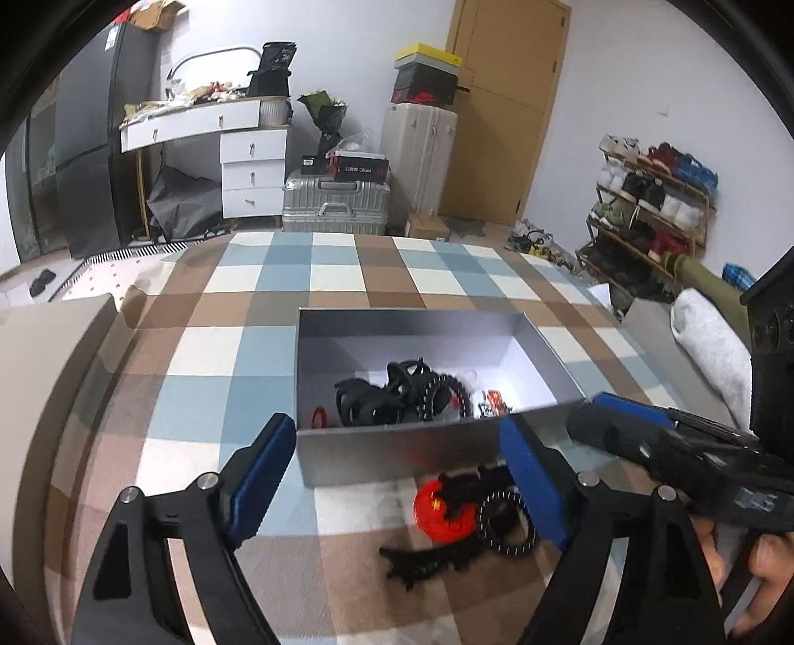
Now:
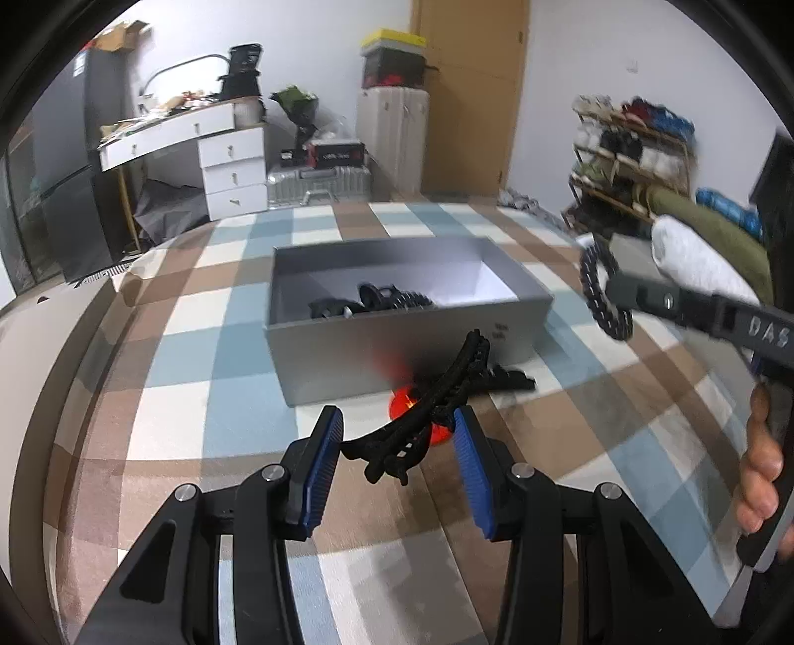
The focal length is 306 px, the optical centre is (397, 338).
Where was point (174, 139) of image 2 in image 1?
[196, 130]
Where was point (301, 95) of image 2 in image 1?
[330, 101]
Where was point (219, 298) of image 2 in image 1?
[229, 338]
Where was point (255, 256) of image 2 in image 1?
[270, 290]
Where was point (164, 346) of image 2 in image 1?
[168, 389]
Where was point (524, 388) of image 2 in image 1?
hidden
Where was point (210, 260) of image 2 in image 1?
[220, 285]
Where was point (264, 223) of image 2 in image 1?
[280, 246]
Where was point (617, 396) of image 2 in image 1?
[622, 483]
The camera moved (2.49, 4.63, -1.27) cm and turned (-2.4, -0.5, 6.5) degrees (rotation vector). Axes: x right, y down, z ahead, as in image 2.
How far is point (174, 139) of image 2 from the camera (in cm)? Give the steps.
In image 1: (196, 130)
Lens distortion: too large to triangulate
Depth ≈ 92.9 cm
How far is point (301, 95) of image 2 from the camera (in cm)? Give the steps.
In image 1: (330, 101)
Lens distortion: too large to triangulate
Depth ≈ 117.6 cm
